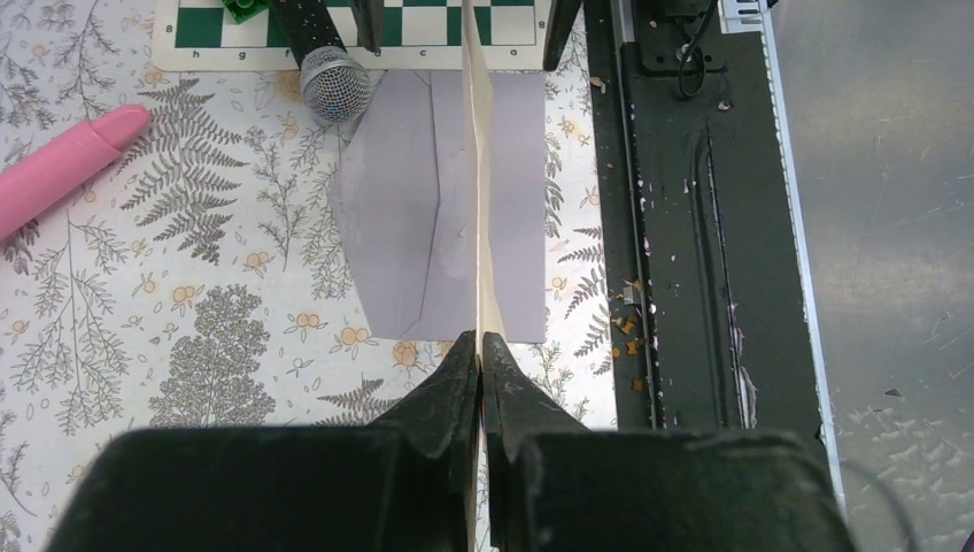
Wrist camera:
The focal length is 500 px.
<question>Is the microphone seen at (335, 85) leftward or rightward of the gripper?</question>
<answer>left</answer>
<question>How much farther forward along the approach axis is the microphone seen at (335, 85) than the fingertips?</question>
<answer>about 25.2 centimeters</answer>
